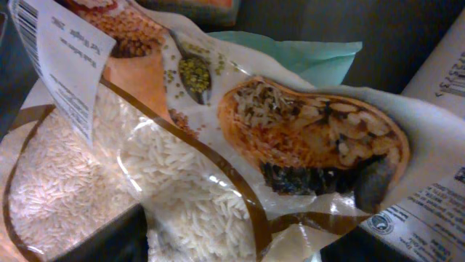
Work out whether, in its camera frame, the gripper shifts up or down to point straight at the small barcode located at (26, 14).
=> Up, in the camera frame.
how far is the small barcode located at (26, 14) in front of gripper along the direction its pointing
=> Still 1.2 centimeters.
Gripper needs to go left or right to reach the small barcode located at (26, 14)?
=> Left, that's it.
